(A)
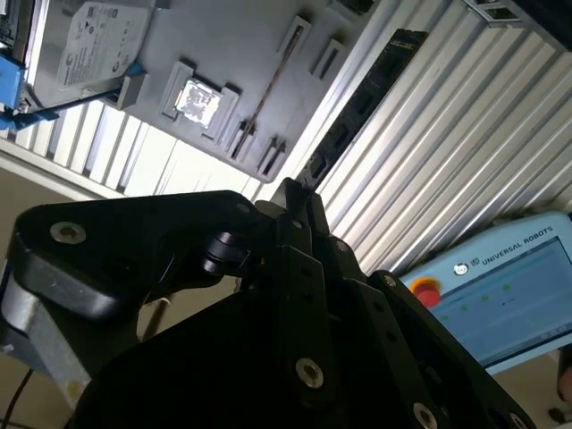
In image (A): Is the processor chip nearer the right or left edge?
left
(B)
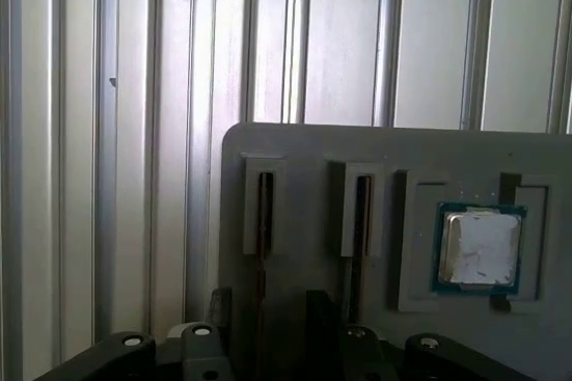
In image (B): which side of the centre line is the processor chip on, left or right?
right
